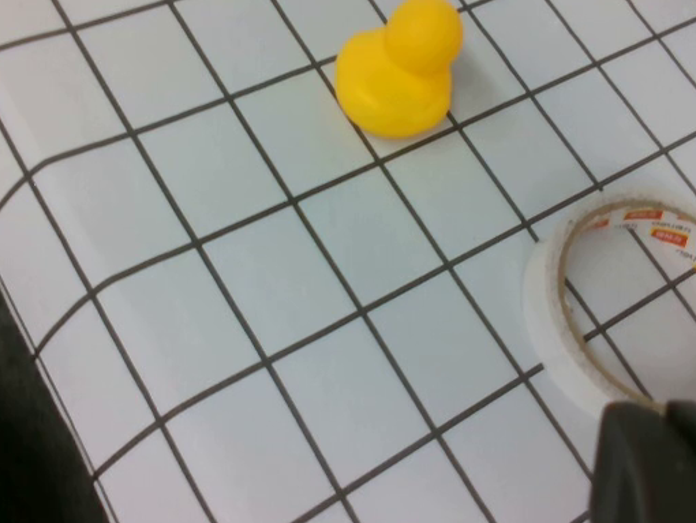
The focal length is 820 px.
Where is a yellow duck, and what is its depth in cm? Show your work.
Location: (393, 77)
Opposite edges: (341, 53), (451, 74)
Size in the image = √((451 − 341)² + (74 − 53)²) = 112 px
True size ≈ 4.3 cm
Distance from the camera = focal length × true size / size in the image = 820 × 4.3 / 112 = 31.5 cm
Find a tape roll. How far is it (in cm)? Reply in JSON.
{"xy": [654, 216], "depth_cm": 33.0}
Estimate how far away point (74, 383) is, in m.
0.27
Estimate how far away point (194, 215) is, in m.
0.29
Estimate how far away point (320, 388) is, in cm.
28.0
